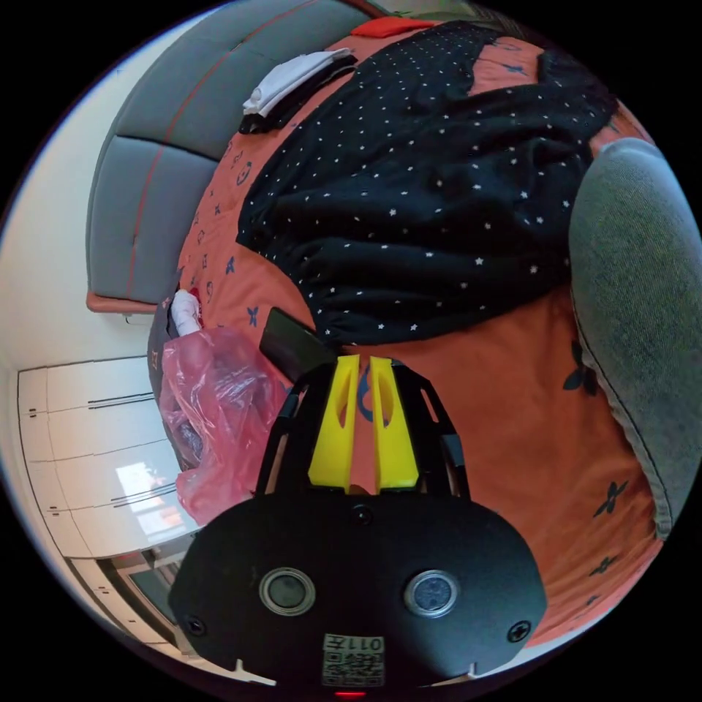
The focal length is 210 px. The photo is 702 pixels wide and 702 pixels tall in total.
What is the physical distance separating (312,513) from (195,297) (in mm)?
739

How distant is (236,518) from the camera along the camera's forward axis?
0.042m

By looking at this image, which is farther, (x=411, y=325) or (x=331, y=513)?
(x=411, y=325)

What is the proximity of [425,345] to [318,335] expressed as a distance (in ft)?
0.391

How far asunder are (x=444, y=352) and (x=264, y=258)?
0.305 meters

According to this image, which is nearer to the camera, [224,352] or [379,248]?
[379,248]

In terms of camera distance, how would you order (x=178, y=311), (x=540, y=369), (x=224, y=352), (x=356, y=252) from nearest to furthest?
(x=540, y=369)
(x=356, y=252)
(x=224, y=352)
(x=178, y=311)

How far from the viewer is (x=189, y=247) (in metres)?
0.627

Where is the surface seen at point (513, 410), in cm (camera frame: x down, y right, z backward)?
(4.6, 13.3, -13.9)

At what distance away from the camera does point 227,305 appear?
1.278 feet

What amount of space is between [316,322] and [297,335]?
4.5cm

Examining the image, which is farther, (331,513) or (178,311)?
(178,311)

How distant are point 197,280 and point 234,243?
0.373 metres

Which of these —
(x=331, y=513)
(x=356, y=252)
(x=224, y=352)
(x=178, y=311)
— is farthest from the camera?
(x=178, y=311)

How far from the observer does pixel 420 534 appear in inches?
1.58

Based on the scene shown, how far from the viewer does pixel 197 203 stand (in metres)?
0.556

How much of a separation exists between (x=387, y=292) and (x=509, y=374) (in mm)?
127

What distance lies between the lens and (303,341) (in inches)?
10.15

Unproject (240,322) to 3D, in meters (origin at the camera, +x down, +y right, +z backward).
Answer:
(-0.065, -0.224, -0.359)

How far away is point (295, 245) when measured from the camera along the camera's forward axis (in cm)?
23.2

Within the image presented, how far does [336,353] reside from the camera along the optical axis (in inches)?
9.11

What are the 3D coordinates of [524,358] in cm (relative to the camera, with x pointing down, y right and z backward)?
(0.2, 13.6, -13.3)

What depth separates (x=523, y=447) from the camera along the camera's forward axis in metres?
0.133
